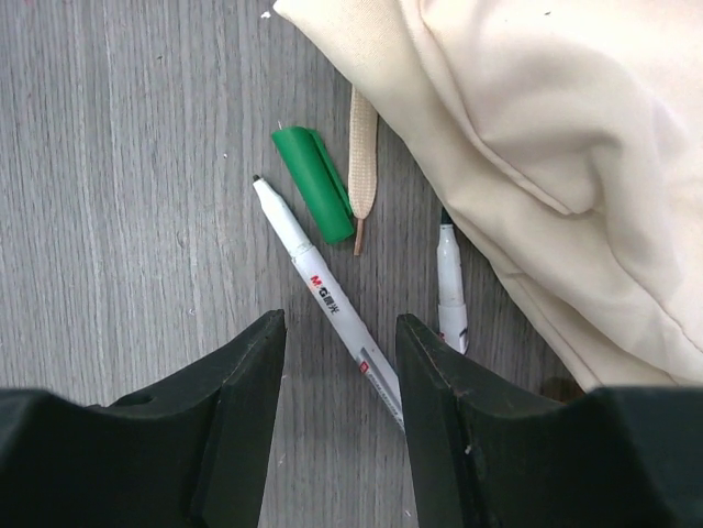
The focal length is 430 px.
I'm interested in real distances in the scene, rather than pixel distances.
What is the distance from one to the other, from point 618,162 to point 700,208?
0.04 meters

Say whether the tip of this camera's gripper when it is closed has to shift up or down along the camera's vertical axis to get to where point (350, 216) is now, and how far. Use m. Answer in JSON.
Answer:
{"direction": "up", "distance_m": 0.037}

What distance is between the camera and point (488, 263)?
160 millimetres

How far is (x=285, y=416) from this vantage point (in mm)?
168

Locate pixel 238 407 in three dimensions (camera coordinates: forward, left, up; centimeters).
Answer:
(8.3, 2.1, -2.7)

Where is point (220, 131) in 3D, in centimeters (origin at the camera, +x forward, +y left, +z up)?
(15.0, 4.4, 4.8)

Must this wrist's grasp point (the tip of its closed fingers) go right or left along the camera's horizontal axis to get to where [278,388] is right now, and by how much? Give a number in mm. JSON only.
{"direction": "left", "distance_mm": 18}

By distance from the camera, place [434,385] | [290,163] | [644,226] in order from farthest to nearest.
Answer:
[290,163], [644,226], [434,385]

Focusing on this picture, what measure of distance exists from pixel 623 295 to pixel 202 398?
4.53 inches

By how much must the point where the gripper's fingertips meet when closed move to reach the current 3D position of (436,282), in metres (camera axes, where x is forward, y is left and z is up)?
(0.012, -0.036, 0.013)

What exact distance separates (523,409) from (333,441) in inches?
4.63

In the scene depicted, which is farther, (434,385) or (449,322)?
(449,322)

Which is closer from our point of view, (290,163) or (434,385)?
(434,385)

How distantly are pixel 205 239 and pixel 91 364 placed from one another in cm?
6.6

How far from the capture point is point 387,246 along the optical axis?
0.520ft

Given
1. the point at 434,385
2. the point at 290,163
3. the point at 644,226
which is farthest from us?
the point at 290,163

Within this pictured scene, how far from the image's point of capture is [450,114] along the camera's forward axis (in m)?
0.12

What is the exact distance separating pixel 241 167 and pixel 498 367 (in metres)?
0.12

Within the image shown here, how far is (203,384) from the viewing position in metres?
0.08

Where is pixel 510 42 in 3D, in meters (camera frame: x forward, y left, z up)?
(0.104, -0.040, 0.055)

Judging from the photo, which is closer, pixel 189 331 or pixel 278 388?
pixel 278 388

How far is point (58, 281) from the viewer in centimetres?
15.6

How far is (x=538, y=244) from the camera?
0.417ft

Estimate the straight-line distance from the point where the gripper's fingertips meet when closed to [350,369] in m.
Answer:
0.03

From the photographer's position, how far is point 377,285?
0.527 feet

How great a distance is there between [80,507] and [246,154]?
5.06 inches

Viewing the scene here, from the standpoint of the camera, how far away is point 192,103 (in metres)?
0.15
